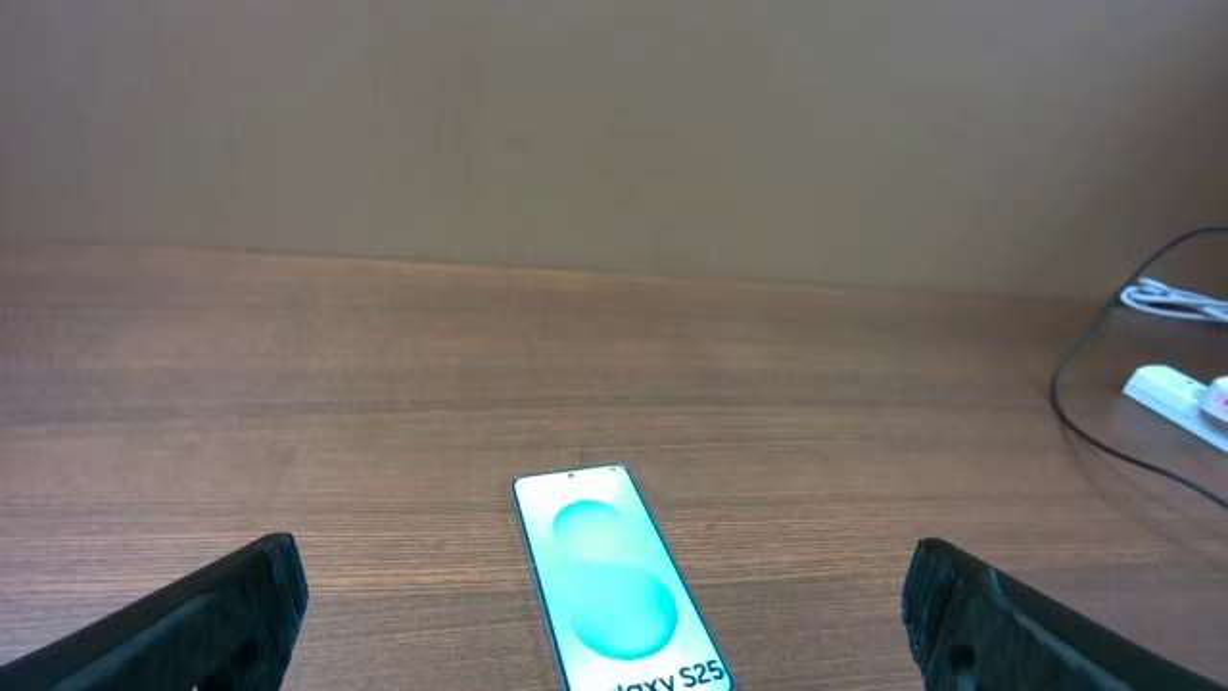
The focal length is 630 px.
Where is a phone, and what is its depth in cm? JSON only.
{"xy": [634, 642], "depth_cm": 27.6}
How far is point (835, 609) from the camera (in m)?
0.309
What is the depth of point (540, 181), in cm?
58.1
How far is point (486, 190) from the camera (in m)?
0.577
